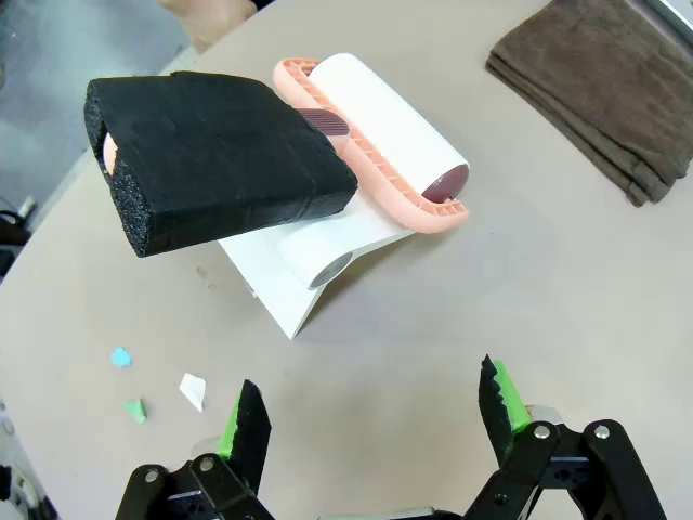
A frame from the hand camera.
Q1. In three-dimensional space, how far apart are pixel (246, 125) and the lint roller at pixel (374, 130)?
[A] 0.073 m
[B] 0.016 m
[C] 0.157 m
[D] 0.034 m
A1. A

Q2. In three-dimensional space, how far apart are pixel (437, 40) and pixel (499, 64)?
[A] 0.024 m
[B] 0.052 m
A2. B

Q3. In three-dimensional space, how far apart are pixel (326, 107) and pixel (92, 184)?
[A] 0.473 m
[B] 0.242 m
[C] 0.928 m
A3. B

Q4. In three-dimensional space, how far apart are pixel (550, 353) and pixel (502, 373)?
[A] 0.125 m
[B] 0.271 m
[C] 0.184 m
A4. A

